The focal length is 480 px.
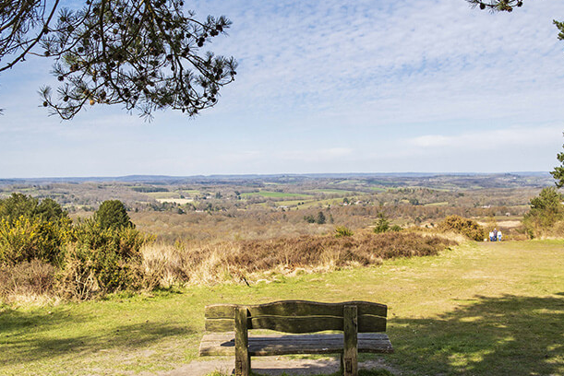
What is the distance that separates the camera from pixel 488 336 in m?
6.28

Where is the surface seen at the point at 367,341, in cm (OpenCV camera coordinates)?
(82, 147, 457)

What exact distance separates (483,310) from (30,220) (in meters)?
9.96

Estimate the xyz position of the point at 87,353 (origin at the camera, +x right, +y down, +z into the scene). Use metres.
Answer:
(-2.45, 2.09, 6.08)

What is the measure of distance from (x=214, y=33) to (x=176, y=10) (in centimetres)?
50

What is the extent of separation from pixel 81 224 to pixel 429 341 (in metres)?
8.03

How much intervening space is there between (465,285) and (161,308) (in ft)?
22.1

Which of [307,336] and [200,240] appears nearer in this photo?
[307,336]

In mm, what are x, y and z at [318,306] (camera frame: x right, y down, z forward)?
(340, 1090, 4416)

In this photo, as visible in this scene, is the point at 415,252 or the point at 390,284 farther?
the point at 415,252

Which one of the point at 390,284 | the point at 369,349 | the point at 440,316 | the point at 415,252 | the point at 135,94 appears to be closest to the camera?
the point at 369,349

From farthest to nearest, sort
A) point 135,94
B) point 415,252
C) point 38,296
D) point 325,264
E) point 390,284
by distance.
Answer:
1. point 415,252
2. point 325,264
3. point 390,284
4. point 38,296
5. point 135,94

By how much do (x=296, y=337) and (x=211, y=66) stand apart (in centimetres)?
306

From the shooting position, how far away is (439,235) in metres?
21.4

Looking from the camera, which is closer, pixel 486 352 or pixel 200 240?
pixel 486 352

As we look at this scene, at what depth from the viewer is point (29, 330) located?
7.43m

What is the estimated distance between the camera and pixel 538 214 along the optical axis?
33233mm

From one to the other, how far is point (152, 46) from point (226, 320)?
300cm

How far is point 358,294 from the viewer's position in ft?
33.0

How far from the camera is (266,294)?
10.3m

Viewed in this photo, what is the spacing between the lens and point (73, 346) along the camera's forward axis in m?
6.42

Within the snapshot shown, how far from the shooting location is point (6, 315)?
27.4ft

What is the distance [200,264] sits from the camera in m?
12.5
